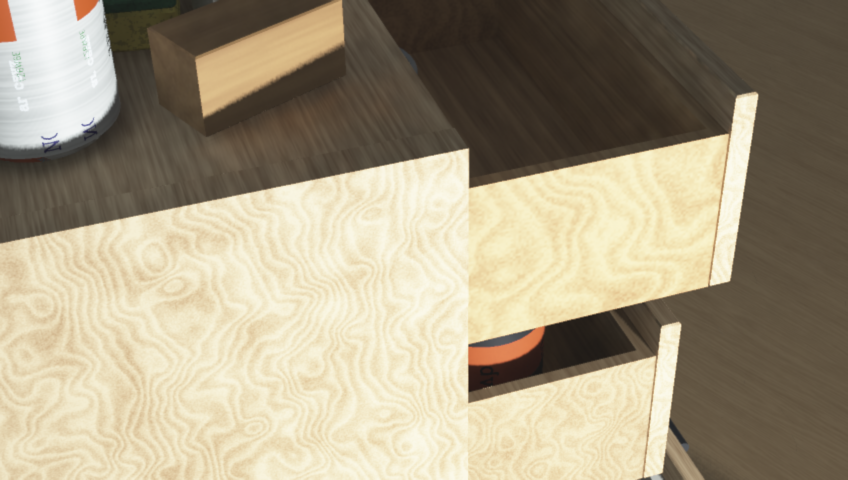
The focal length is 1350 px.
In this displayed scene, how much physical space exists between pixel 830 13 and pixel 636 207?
310.3cm

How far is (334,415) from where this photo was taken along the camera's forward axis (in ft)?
2.146

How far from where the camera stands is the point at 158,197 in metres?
0.562

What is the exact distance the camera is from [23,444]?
1.974ft

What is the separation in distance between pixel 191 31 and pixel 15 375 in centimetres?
16.7

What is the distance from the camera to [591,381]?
74.4cm

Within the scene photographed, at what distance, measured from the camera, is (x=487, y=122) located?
86.1cm

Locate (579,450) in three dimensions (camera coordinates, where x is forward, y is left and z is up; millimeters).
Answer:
(775, -89, -121)

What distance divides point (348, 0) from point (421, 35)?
0.229 meters

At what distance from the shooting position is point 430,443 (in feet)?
2.256

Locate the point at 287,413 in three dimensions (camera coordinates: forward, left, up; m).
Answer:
(0.643, 0.065, -0.083)

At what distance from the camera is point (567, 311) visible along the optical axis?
70.7 centimetres

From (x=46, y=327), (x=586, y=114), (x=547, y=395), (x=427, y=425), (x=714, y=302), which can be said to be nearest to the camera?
(x=46, y=327)

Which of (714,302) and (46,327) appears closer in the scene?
(46,327)

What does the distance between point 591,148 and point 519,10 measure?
125 millimetres

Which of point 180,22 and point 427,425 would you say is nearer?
point 180,22

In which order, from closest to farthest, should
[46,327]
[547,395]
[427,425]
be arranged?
1. [46,327]
2. [427,425]
3. [547,395]

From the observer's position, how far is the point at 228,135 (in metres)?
0.600

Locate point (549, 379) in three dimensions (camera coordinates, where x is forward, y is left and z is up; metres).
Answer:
(0.736, -0.068, -0.076)

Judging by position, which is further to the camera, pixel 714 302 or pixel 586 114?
pixel 714 302

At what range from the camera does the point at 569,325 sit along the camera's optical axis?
85.1 centimetres

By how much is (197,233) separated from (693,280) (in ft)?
0.944

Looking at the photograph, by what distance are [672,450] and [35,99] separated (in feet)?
1.549
